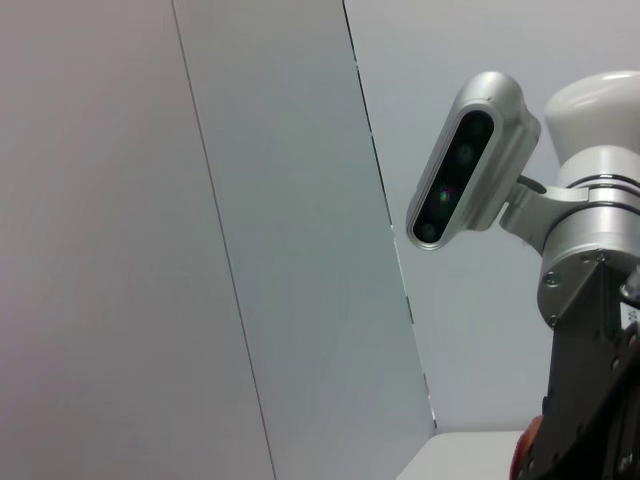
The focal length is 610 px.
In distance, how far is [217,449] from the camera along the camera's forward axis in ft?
1.83

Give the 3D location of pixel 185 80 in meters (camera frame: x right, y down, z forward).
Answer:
(-0.125, -0.158, 0.596)

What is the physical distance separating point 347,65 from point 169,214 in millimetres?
461

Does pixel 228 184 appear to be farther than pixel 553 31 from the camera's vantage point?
No

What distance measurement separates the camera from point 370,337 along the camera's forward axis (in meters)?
0.84

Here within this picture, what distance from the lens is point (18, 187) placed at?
43.0cm

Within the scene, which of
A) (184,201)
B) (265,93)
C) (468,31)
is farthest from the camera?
(468,31)

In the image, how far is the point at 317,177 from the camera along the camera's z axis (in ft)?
2.57

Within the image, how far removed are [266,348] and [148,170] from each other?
0.23 meters

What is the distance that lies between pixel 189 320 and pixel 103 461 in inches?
5.51

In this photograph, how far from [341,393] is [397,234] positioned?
29.3cm

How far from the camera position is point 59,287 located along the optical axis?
44.5cm

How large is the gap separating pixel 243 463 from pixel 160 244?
0.738 feet

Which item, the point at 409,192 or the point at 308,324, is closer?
the point at 308,324

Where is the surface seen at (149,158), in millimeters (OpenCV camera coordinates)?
(-145, -74, 540)

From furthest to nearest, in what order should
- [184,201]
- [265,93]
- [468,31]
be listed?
[468,31] > [265,93] > [184,201]

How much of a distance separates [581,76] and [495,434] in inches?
20.38

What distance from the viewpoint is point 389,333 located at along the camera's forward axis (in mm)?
889

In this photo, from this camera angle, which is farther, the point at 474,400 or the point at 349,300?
the point at 474,400

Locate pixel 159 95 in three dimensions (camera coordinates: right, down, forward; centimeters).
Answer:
(-14.1, -13.6, 56.3)

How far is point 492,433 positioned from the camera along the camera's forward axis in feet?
3.00

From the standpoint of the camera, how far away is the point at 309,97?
797 millimetres

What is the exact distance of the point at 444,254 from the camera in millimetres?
917
